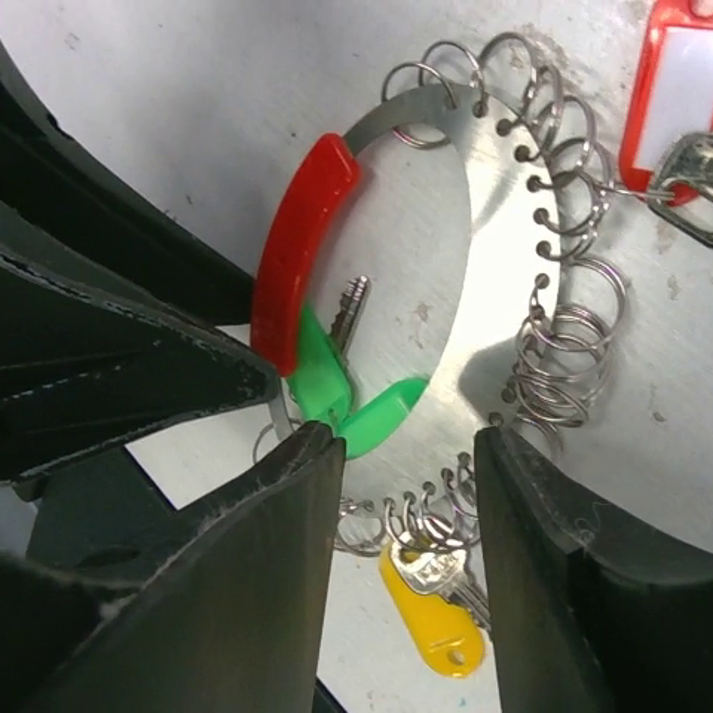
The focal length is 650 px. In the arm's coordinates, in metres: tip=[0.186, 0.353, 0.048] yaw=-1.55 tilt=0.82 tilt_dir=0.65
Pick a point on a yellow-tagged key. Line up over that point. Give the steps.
Yellow-tagged key: at (443, 630)
Going straight down, the gripper lands at: (485, 389)
Error right in the picture ~ -0.012 m
Error up in the picture ~ -0.084 m
Picture right, in the arm's axes = (cos(yaw), sin(yaw)) = (cos(-1.55), sin(-1.55)) = (0.021, -1.000)
Picture up, in the arm's axes = (-sin(yaw), cos(yaw)) = (1.000, 0.021)
Move = error right * picture right + error up * picture up = -0.012 * (0.021, -1.000) + (-0.084) * (1.000, 0.021) = (-0.084, 0.010) m
New position = tip + move = (0.186, 0.353) + (-0.084, 0.010) = (0.102, 0.363) m
Distance to move = sqrt((-0.084)**2 + 0.010**2) = 0.085 m
Lined up to begin with (within 0.02 m)? 0.085 >= 0.02, so no
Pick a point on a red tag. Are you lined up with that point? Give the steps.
Red tag: at (697, 48)
Going straight down, the gripper lands at: (485, 389)
Error right in the picture ~ 0.049 m
Error up in the picture ~ 0.085 m
Picture right, in the arm's axes = (cos(yaw), sin(yaw)) = (cos(-1.55), sin(-1.55)) = (0.021, -1.000)
Picture up, in the arm's axes = (-sin(yaw), cos(yaw)) = (1.000, 0.021)
Move = error right * picture right + error up * picture up = 0.049 * (0.021, -1.000) + 0.085 * (1.000, 0.021) = (0.086, -0.047) m
New position = tip + move = (0.186, 0.353) + (0.086, -0.047) = (0.272, 0.306) m
Distance to move = sqrt(0.086**2 + (-0.047)**2) = 0.098 m
Lined up (within 0.02 m)? 0.098 >= 0.02, so no
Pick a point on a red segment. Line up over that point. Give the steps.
Red segment: at (329, 171)
Going straight down, the gripper lands at: (485, 389)
Error right in the picture ~ -0.048 m
Error up in the picture ~ 0.060 m
Picture right, in the arm's axes = (cos(yaw), sin(yaw)) = (cos(-1.55), sin(-1.55)) = (0.021, -1.000)
Picture up, in the arm's axes = (-sin(yaw), cos(yaw)) = (1.000, 0.021)
Move = error right * picture right + error up * picture up = -0.048 * (0.021, -1.000) + 0.060 * (1.000, 0.021) = (0.059, 0.049) m
New position = tip + move = (0.186, 0.353) + (0.059, 0.049) = (0.245, 0.402) m
Distance to move = sqrt(0.059**2 + 0.049**2) = 0.077 m
Lined up to begin with (within 0.02 m)? 0.077 >= 0.02, so no
